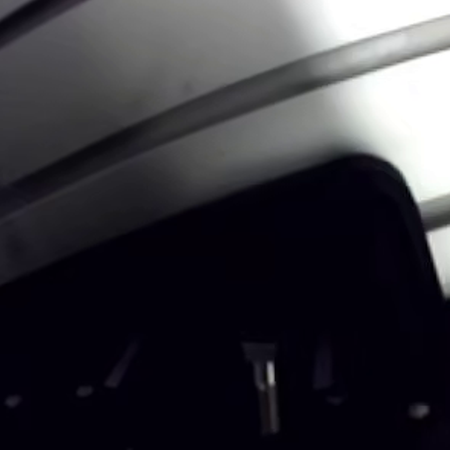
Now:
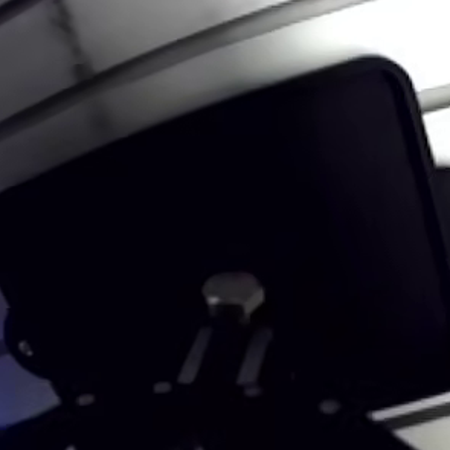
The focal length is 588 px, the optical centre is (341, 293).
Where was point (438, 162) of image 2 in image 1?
out of view
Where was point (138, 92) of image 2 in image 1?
[56, 209]
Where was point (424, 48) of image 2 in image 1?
[432, 139]
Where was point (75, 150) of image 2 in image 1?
out of view
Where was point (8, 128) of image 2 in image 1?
out of view
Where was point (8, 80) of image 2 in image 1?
out of view
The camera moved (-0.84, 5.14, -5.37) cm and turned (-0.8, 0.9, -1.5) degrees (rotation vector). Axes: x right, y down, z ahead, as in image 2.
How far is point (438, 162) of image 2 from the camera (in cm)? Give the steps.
Same point in image 1: out of view, so can't triangulate
Depth ~ 23.5 cm
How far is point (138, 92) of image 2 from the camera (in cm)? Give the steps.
Same point in image 1: (56, 209)
Lens distortion: too large to triangulate
Depth ~ 22.0 cm
